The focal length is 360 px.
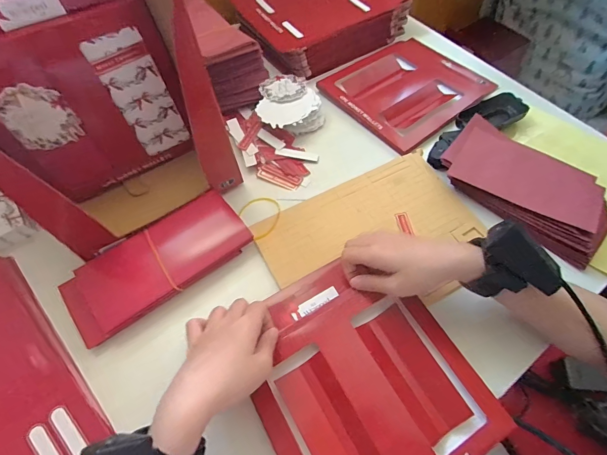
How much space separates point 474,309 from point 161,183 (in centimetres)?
42.6

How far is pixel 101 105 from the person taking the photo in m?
0.43

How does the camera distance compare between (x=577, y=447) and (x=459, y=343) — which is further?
(x=577, y=447)

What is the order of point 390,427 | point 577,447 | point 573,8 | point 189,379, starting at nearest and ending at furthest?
point 189,379
point 390,427
point 577,447
point 573,8

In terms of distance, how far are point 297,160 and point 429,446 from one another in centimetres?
37.2

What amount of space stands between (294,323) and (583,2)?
1.27 metres

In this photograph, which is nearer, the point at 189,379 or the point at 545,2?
the point at 189,379

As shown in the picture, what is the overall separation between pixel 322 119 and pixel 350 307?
0.30m

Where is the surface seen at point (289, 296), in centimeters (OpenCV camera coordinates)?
(-1.4, 7.6, 39.8)

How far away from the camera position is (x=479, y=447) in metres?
0.30

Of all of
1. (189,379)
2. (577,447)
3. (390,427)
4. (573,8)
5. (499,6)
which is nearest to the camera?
(189,379)

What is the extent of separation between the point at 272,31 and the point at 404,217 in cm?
39.6

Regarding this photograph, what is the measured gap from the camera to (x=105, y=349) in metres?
0.39

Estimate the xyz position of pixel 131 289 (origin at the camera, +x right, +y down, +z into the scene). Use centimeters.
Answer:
(-18.2, 6.6, 41.1)

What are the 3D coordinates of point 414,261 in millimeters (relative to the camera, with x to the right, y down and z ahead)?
(108, 33, 337)

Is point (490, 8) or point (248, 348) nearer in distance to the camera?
point (248, 348)

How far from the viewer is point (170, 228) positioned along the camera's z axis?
44.1 cm

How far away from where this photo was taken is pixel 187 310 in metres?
0.41

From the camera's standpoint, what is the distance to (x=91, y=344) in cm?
39.2

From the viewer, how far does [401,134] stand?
0.52 m

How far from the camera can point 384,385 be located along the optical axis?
33.8 centimetres

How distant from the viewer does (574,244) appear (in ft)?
1.26

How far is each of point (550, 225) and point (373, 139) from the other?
26.1cm
